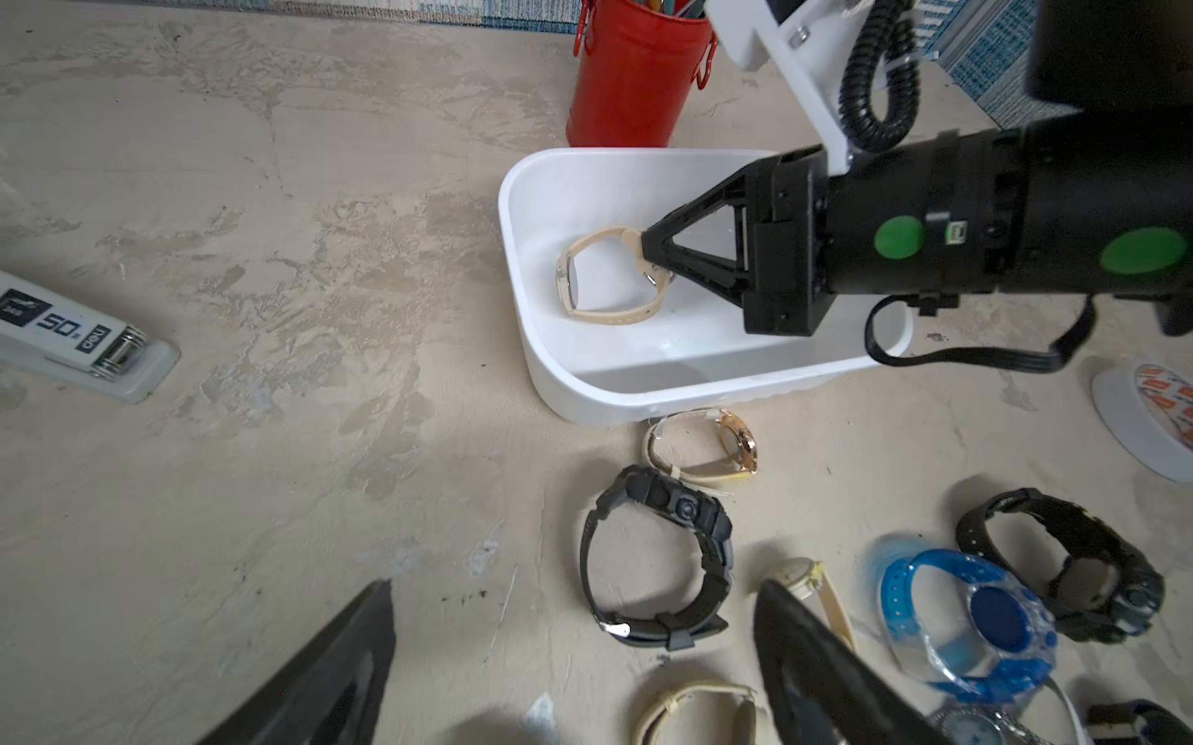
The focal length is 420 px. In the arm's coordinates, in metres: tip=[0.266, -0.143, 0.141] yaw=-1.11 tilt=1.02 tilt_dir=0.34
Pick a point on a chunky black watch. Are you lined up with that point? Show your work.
Chunky black watch: at (677, 503)
Going straight down, the gripper lands at: (526, 612)
Gap right in the image ≈ 0.061 m
Gap up in the image ≈ 0.039 m
Image right, in the arm's axes = (cos(yaw), sin(yaw)) = (cos(-1.11), sin(-1.11)) = (0.445, -0.896)
Image up, in the arm's axes = (-sin(yaw), cos(yaw)) = (0.896, 0.445)
Move = gap right * image right + gap up * image up = 0.061 * (0.445, -0.896) + 0.039 * (0.896, 0.445) = (0.062, -0.037) m
New position = tip + move = (0.266, -0.143) + (0.062, -0.037) = (0.328, -0.180) m
Length of the move = sqrt(0.062^2 + (-0.037)^2) = 0.072 m
Lined up (within 0.02 m)? 0.072 >= 0.02, so no
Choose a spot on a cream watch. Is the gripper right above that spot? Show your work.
Cream watch: at (569, 301)
Going straight down, the gripper lands at: (526, 612)
Gap right in the image ≈ 0.016 m
Gap up in the image ≈ 0.165 m
Image right, in the arm's axes = (cos(yaw), sin(yaw)) = (cos(-1.11), sin(-1.11)) = (0.445, -0.896)
Image up, in the arm's axes = (-sin(yaw), cos(yaw)) = (0.896, 0.445)
Move = gap right * image right + gap up * image up = 0.016 * (0.445, -0.896) + 0.165 * (0.896, 0.445) = (0.155, 0.059) m
New position = tip + move = (0.266, -0.143) + (0.155, 0.059) = (0.421, -0.084) m
Length of the move = sqrt(0.155^2 + 0.059^2) = 0.166 m
Lined up (within 0.02 m)? 0.166 >= 0.02, so no
